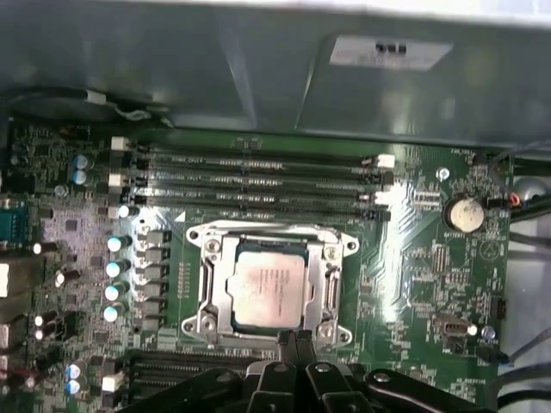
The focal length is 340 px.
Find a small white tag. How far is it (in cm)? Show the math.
Pixel: (353, 51)
Edge pixels: (333, 49), (440, 57)
Span in the image = √((440 - 333)² + (57 - 49)²) = 107 px
Real span ≈ 3.0 cm
Depth = focal length × real span / span in the image = 340 × 3.0 / 107 = 9.5 cm
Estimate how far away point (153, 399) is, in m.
0.09
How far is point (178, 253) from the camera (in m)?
0.21
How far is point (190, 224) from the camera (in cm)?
20.7
